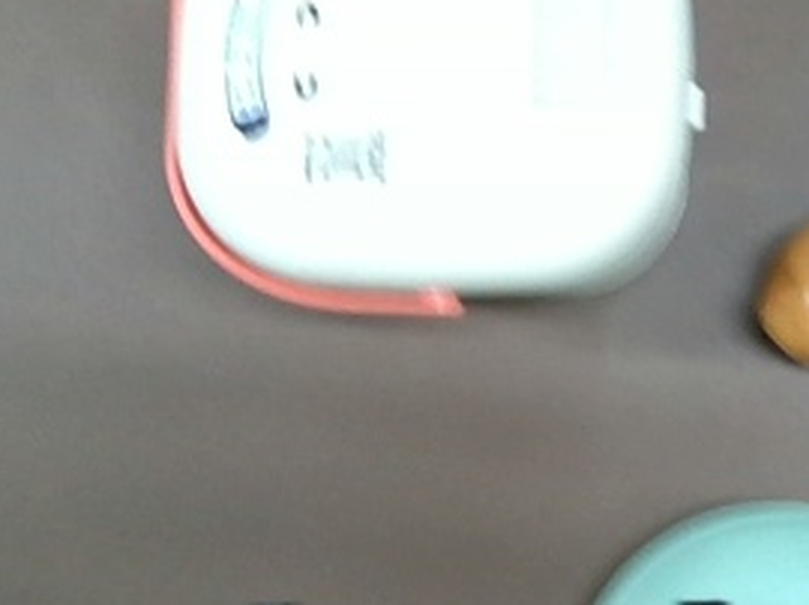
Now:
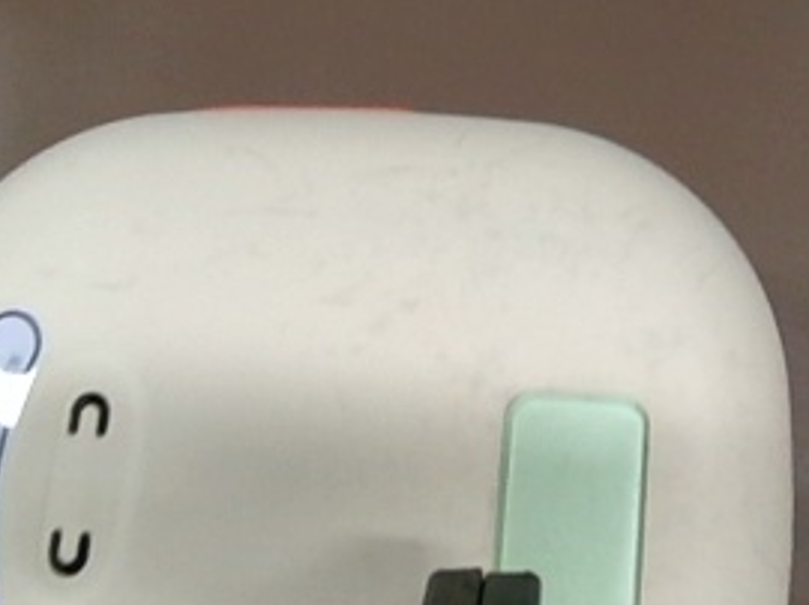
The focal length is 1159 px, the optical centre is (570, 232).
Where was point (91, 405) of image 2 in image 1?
[308, 10]
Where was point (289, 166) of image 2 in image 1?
out of view
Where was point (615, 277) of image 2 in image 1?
out of view
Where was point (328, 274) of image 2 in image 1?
out of view
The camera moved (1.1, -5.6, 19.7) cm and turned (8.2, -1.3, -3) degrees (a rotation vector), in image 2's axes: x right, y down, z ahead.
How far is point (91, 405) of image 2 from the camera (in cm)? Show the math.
In image 1: (308, 10)
Lens distortion: small
With the camera's turn undone = (308, 10) rotated by (-8.2, 1.3, 3) degrees = (347, 167)
Parallax in x = 347 - 91 = 256 px
Pixels from centre = 347 - 570 = -223 px
Depth = (focal length * move right - pixels from centre * move ahead) / parallax = (1159 * 1.1 - (-223) * 19.7) / 256 = (1274.9 - (-4393.1)) / 256 = 5668 / 256 = 22.1 cm
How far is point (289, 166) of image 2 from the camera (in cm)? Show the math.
In image 1: out of view, so can't triangulate
Depth by eye: about 22.7 cm
